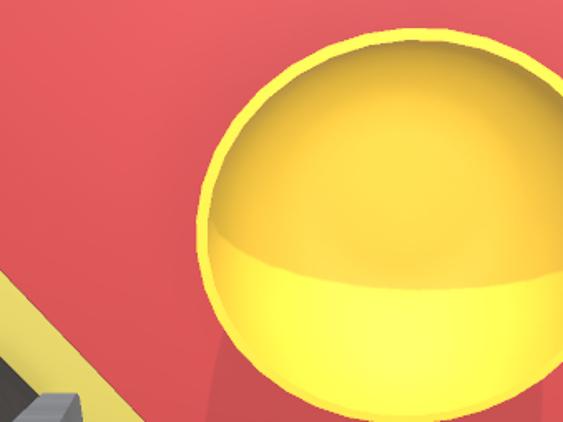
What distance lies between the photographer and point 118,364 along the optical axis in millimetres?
247

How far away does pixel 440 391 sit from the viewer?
209 millimetres

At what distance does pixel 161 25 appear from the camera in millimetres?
199

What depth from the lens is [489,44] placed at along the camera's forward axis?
0.160 meters

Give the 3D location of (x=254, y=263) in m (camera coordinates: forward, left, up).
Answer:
(0.208, 0.008, -0.016)

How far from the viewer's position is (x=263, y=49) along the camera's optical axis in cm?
20.0

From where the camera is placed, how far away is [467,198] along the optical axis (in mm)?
209

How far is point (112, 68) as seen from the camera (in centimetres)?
20.6

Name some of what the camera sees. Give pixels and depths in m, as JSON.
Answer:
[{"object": "bowl", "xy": [411, 225], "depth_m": 0.214}]

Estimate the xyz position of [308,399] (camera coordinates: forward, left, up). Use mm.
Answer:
(204, -9, -56)

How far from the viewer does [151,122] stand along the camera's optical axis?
0.693 ft
